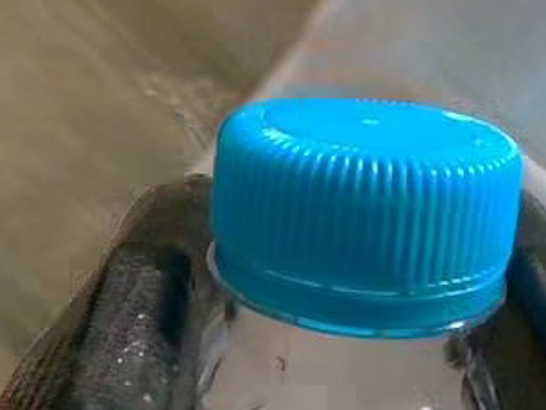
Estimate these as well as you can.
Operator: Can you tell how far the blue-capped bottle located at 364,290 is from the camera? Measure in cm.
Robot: 6.4cm.
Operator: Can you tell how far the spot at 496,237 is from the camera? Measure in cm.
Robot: 6.7cm.
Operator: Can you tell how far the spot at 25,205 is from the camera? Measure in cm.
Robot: 51.0cm.
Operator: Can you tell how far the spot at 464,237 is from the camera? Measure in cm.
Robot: 6.4cm.
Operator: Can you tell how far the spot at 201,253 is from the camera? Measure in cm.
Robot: 7.6cm.
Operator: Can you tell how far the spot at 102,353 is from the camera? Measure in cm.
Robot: 6.2cm.
